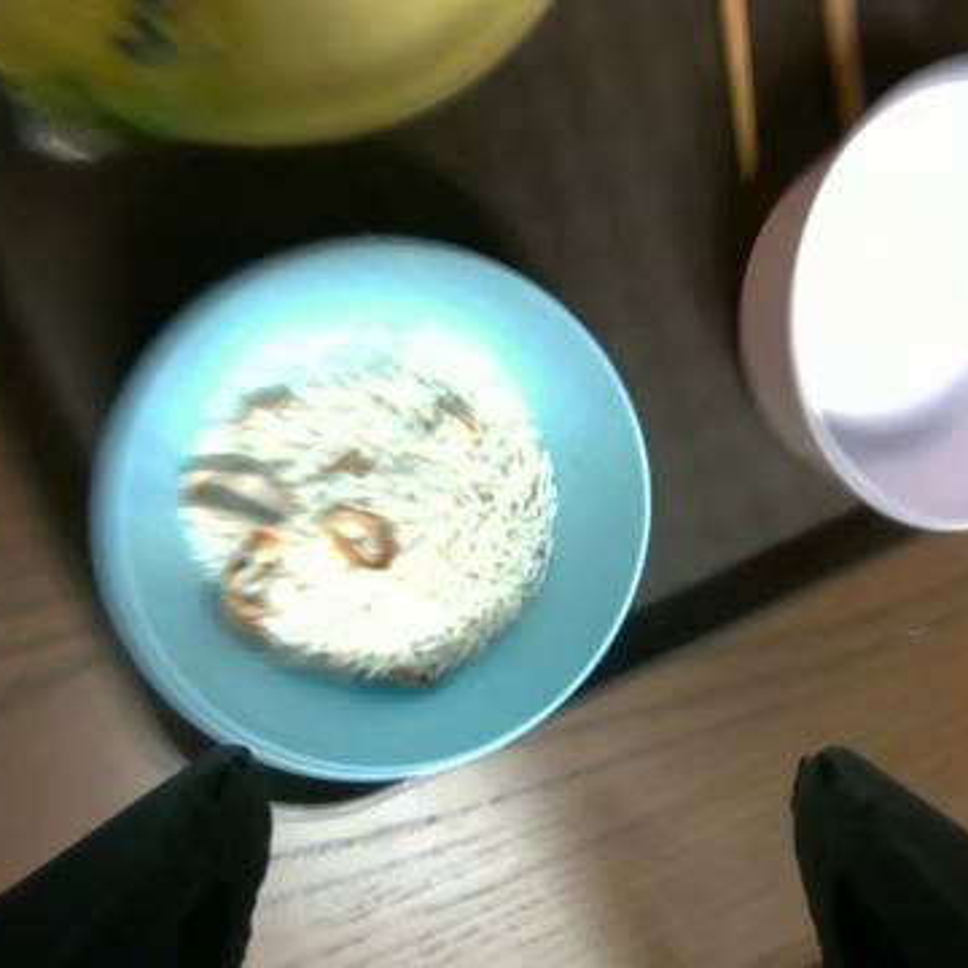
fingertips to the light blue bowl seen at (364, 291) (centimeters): 15.0
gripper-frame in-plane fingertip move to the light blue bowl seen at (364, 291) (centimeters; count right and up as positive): -4.0, 2.0
